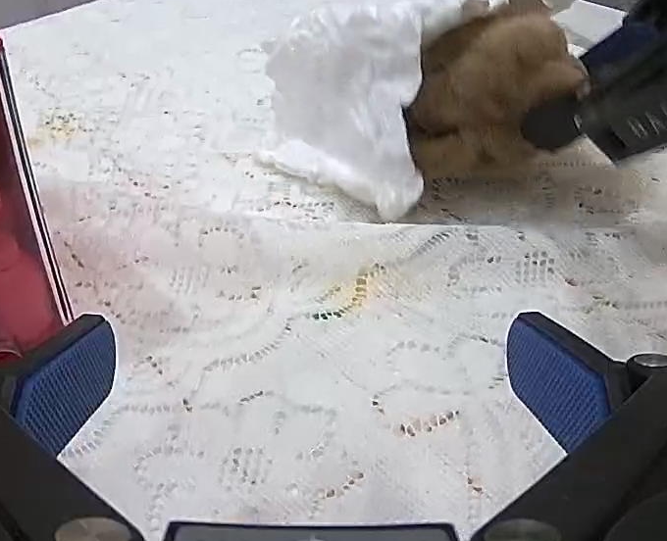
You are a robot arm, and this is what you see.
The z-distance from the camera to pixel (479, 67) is 28 cm.
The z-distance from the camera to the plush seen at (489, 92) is 28 cm.
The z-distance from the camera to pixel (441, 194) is 33 cm.
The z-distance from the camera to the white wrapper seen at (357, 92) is 31 cm.
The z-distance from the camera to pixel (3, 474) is 7 cm.
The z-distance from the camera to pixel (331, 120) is 33 cm.
